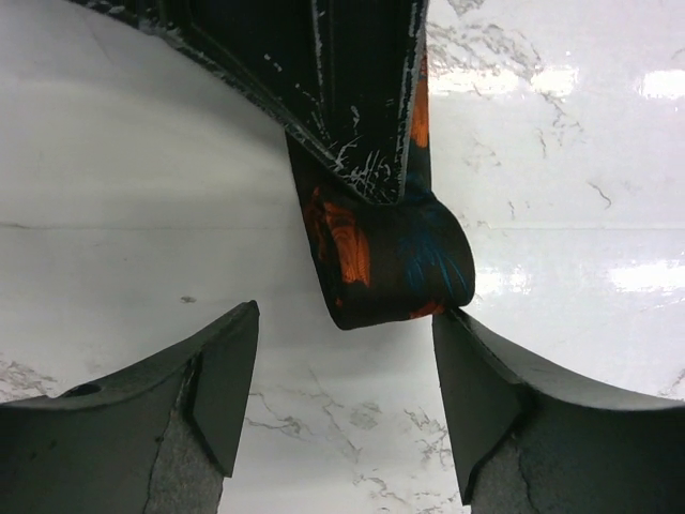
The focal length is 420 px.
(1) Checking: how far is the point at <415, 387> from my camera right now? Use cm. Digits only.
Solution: 17.3
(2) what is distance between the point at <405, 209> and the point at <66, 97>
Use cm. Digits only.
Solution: 11.9
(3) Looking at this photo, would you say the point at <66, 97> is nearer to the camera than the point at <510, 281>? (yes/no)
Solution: yes
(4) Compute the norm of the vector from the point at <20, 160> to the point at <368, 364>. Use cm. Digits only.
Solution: 14.5
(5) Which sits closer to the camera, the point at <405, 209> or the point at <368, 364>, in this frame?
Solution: point at <405, 209>
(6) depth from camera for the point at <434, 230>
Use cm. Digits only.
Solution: 13.4
